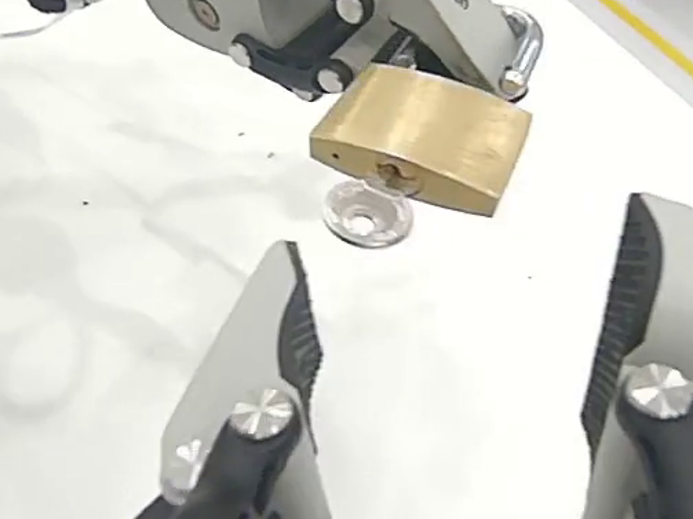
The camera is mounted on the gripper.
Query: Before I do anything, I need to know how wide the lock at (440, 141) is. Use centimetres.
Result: 3.1 centimetres
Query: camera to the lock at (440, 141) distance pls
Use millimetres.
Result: 157 millimetres
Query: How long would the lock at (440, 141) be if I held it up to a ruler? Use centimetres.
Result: 4.7 centimetres
